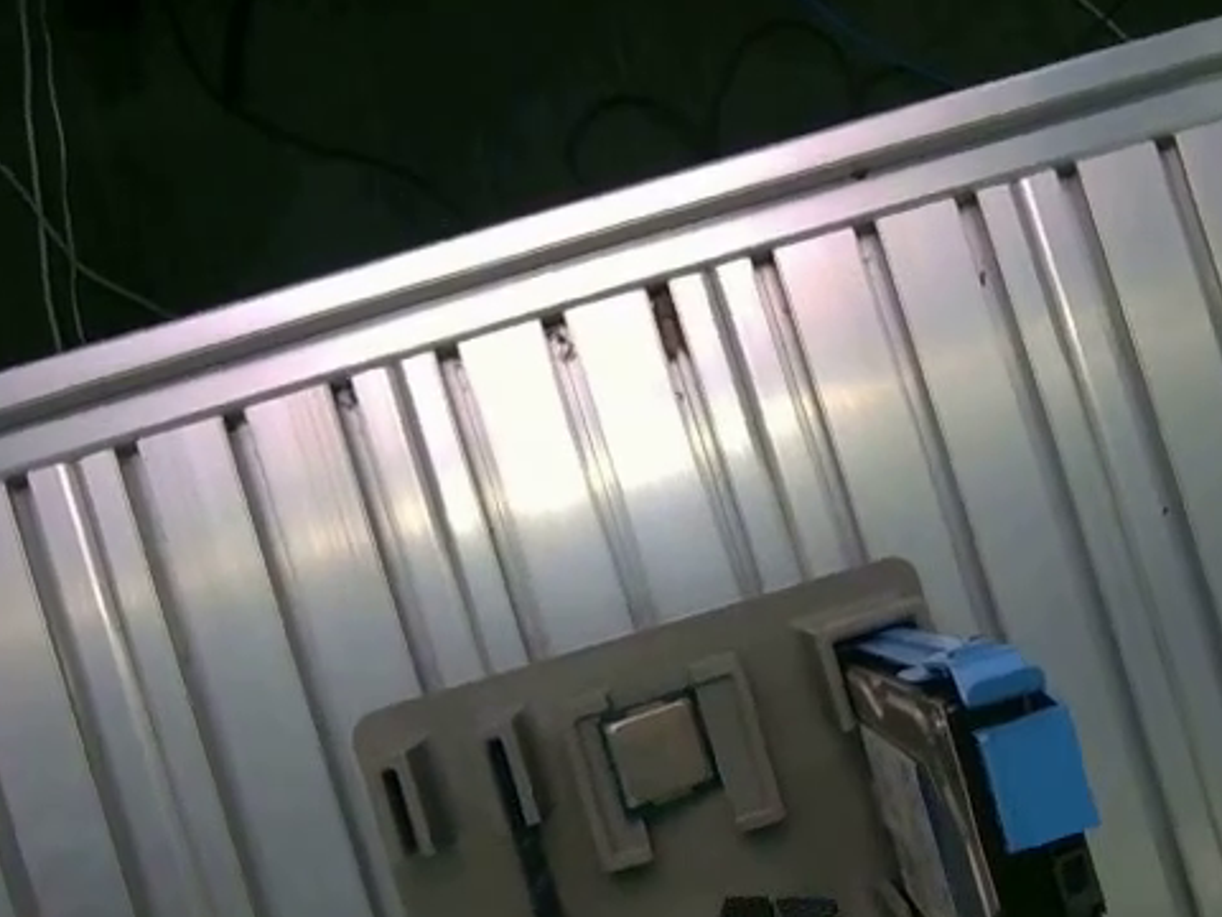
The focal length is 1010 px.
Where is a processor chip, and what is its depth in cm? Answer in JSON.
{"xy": [658, 752], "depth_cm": 34.8}
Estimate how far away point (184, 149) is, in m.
1.183
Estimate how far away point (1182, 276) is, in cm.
37.8
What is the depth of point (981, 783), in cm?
21.1
